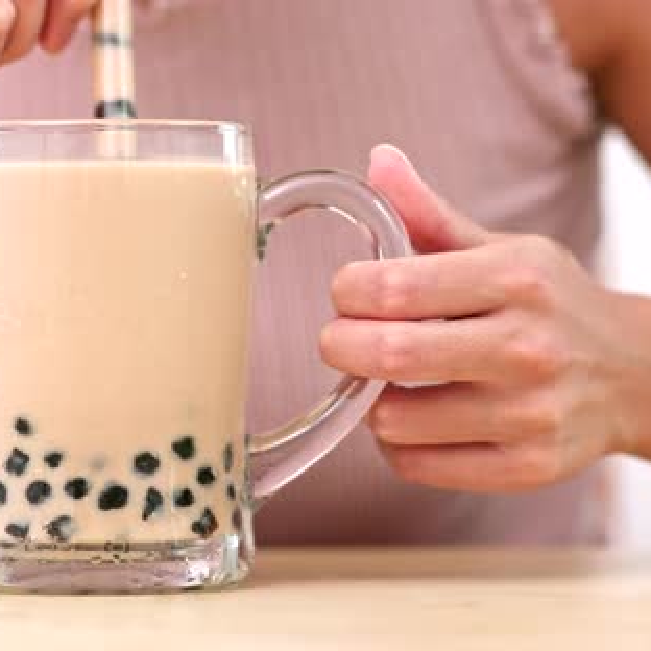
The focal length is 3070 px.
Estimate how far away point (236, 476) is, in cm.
95.0
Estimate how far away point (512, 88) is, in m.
1.294
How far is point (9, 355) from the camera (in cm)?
92.3
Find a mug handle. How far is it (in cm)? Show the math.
Pixel: (349, 391)
Edges: (299, 474), (341, 174)
Apparent size = √((341 - 299)² + (474 - 174)²) = 303 px
Physical size ≈ 9.5 cm
Depth = focal length · physical size / apparent size = 3070 · 9.5 / 303 = 96.3 cm
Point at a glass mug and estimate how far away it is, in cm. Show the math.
Pixel: (117, 353)
Edges: (88, 591), (142, 119)
Apparent size = √((142 - 88)² + (591 - 119)²) = 475 px
Physical size ≈ 14.3 cm
Depth = focal length · physical size / apparent size = 3070 · 14.3 / 475 = 92.4 cm
